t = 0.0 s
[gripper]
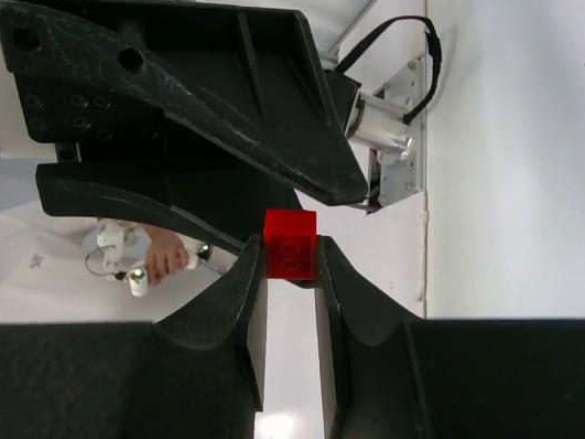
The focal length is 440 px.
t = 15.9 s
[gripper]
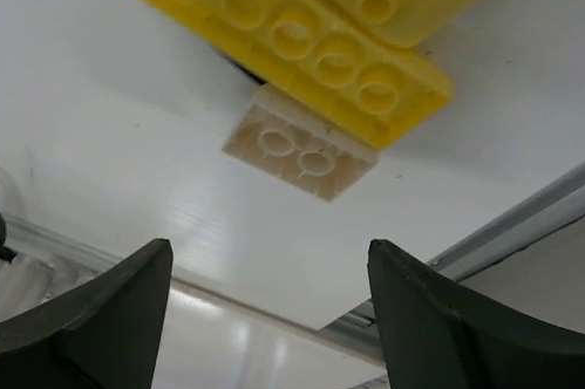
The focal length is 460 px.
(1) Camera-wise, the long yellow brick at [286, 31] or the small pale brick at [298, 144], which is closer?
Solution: long yellow brick
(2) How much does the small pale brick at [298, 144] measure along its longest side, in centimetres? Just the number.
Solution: 4.7
